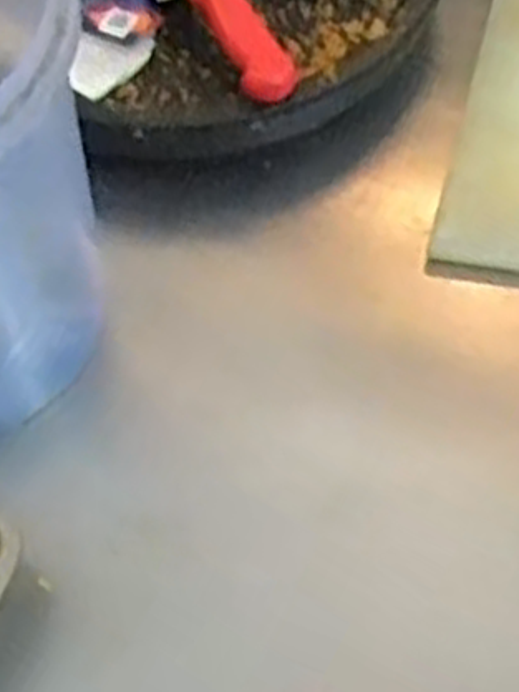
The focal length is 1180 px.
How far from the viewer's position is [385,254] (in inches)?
30.93

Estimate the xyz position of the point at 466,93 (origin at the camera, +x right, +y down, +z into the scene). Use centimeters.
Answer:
(14.8, -17.8, 86.0)

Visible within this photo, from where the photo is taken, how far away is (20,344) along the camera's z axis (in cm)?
70.1

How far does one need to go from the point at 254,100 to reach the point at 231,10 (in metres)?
0.07

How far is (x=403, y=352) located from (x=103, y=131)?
0.814ft

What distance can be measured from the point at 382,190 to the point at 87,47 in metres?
0.23

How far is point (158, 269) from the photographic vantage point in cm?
78.9

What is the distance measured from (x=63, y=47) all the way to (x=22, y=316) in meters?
0.16

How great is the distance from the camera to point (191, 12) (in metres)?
0.87

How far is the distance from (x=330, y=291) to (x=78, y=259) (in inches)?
7.04

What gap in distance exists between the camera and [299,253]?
80.4cm

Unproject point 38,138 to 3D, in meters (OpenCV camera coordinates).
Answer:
(-0.111, -0.103, 0.612)

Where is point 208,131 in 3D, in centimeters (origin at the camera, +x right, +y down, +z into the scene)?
(-3.3, -13.9, 79.5)

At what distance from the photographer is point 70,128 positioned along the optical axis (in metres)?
0.64

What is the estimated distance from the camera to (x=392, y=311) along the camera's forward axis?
768 mm

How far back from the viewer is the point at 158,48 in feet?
2.83

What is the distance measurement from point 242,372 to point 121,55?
24.2 centimetres

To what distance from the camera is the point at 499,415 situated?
2.394ft
